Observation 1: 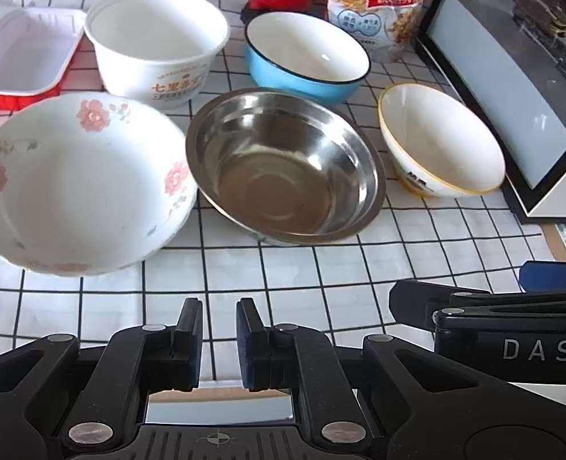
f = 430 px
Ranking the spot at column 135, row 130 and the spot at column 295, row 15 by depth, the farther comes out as the spot at column 295, row 15.
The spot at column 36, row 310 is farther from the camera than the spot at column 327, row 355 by 0.180 m.
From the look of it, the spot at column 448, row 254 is 0.410 m from the camera.
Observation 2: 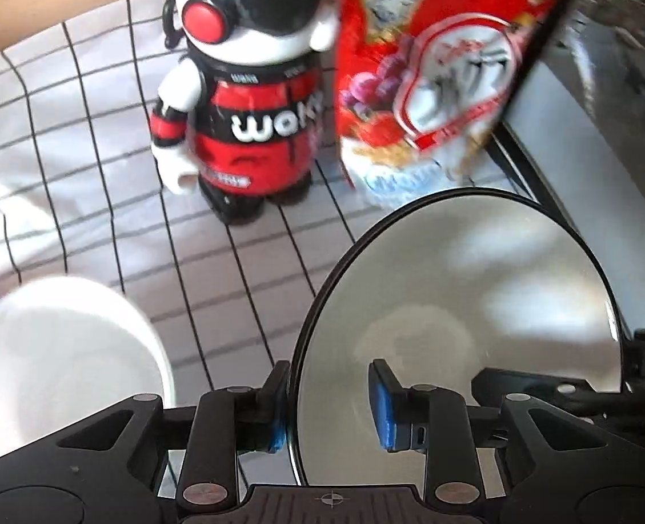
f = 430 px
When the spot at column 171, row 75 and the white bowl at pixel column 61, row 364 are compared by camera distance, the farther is the white bowl at pixel column 61, row 364.
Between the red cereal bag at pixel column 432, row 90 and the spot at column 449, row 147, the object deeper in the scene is the spot at column 449, row 147.
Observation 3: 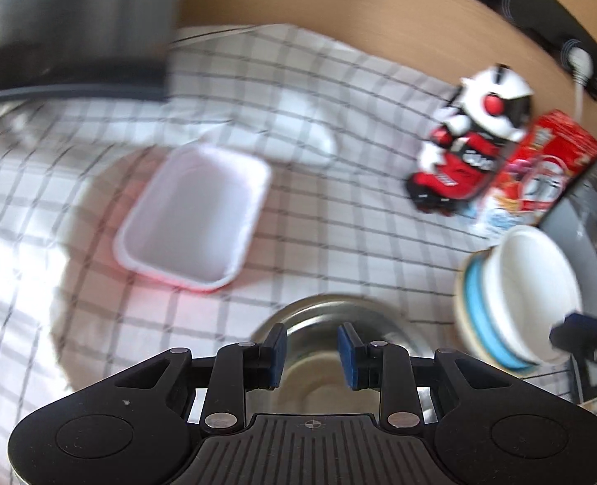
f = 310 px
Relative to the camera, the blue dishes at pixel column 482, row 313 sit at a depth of 0.239 m.
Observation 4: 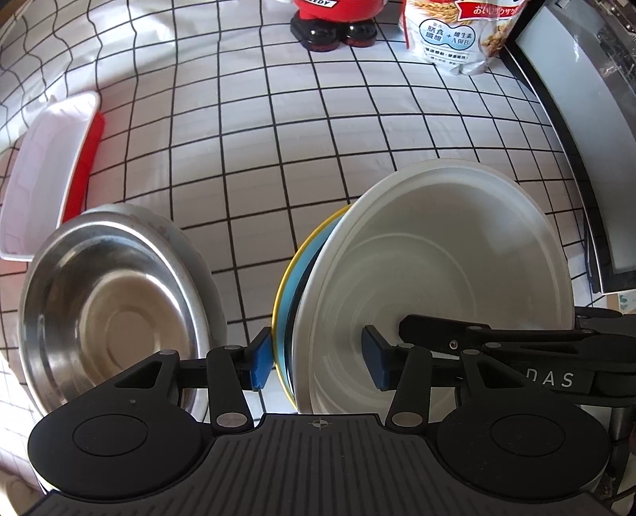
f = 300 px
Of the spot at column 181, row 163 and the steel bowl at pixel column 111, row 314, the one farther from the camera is the spot at column 181, row 163.
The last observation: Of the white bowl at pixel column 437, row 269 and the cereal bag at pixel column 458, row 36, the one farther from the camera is the cereal bag.
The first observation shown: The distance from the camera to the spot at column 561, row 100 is 0.394 m.
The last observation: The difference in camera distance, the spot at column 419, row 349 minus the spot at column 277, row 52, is -0.152 m.
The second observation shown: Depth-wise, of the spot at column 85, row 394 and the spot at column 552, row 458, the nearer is the spot at column 552, row 458.
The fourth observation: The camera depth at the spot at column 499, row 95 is 0.272 m.
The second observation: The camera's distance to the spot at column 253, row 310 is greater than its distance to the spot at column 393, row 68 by 0.093 m.
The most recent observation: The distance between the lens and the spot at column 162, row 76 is 0.238 m.
